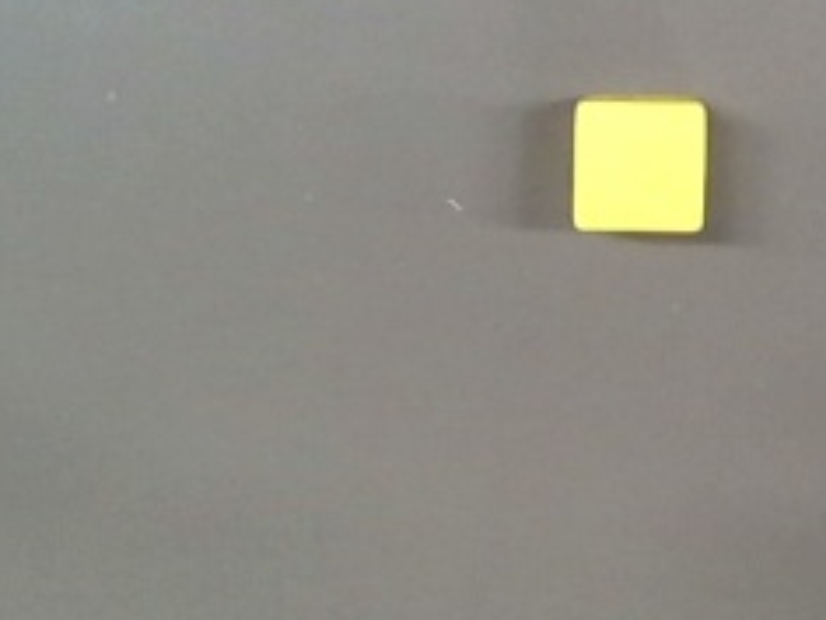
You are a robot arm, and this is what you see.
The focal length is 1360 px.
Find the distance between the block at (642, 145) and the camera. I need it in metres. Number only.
0.516
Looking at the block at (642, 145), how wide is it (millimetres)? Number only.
49
